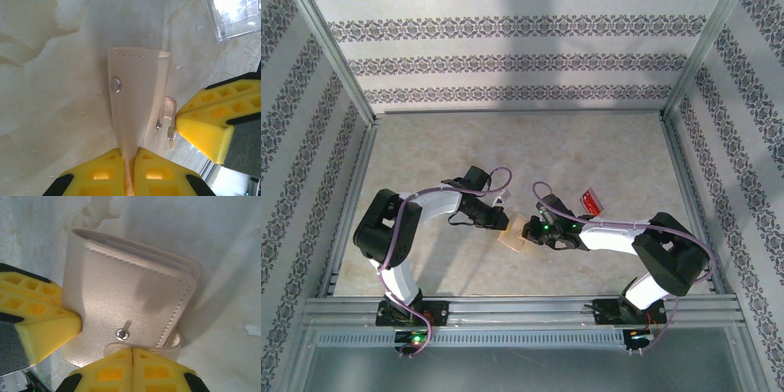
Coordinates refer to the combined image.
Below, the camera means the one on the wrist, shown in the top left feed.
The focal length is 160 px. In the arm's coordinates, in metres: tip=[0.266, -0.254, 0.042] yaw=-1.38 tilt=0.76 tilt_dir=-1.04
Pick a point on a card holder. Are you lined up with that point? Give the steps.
Card holder: at (134, 94)
Spot straight below the gripper: (101, 140)
Offset right in the picture ≈ -0.009 m (measured in the arm's xy plane; from this camera angle, the point appears right of the landing spot)
Offset up in the picture ≈ 0.040 m
Picture right, in the arm's axes = (cos(yaw), sin(yaw)) = (cos(-1.38), sin(-1.38)) = (0.190, -0.982)
Picture up, in the arm's axes = (-sin(yaw), cos(yaw)) = (0.982, 0.190)
Move = offset right · picture right + offset up · picture up = -0.009 · (0.190, -0.982) + 0.040 · (0.982, 0.190) = (0.038, 0.016) m
New position = tip + move = (0.266, -0.254) + (0.038, 0.016) = (0.304, -0.238) m
Length of the move = √(0.038² + 0.016²) = 0.041 m
Lined up (within 0.02 m)? 0.041 ≥ 0.02, so no
